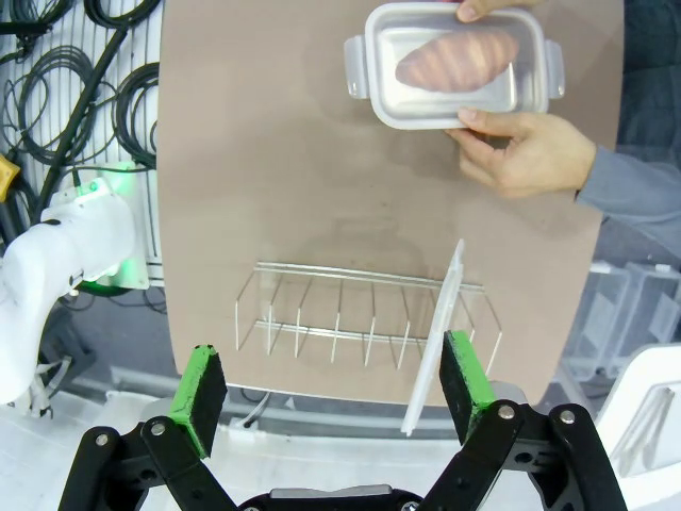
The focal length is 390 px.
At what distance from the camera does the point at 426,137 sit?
433mm

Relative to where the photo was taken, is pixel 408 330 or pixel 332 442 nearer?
pixel 408 330

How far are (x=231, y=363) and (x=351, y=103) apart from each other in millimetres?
410

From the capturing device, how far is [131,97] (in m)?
0.568

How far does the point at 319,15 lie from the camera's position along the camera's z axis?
1.304ft

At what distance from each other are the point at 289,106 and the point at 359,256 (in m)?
0.204

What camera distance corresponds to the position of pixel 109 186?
609 mm

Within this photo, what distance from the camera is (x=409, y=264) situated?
1.590 ft

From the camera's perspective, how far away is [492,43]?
34.8cm

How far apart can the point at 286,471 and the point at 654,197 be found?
1.789m

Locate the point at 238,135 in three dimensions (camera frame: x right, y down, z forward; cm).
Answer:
(-13.3, -15.9, 45.4)

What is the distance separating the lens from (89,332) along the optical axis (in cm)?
184.8

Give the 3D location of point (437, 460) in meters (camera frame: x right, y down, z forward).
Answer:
(0.433, 0.921, 1.608)

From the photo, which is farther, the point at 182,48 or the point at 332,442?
the point at 332,442

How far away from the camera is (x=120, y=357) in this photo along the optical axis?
1.893 m

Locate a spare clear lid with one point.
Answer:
[435, 341]

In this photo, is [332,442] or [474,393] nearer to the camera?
[474,393]

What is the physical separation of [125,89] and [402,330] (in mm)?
614
